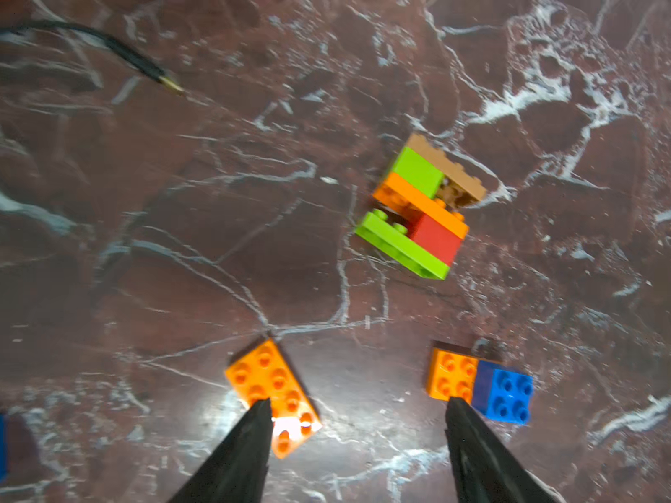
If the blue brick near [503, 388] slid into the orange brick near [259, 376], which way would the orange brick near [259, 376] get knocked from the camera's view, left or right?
Left
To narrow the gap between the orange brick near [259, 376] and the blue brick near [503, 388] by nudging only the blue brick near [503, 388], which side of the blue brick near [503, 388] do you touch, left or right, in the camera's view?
Right
